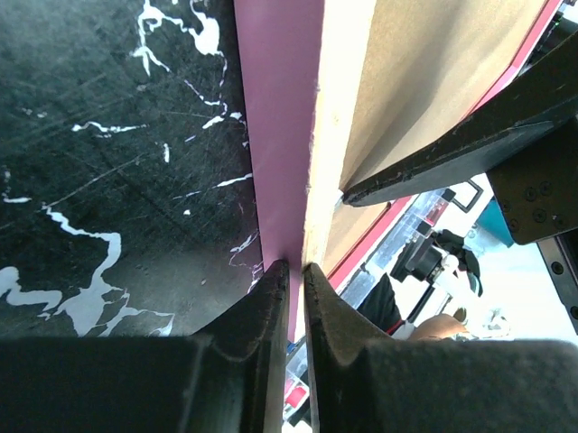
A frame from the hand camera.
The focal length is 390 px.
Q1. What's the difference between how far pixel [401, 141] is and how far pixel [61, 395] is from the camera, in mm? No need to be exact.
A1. Approximately 171 millimeters

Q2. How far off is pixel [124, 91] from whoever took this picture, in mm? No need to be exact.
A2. Approximately 62 millimeters

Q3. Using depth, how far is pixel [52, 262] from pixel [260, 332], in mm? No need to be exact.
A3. Approximately 41 millimeters

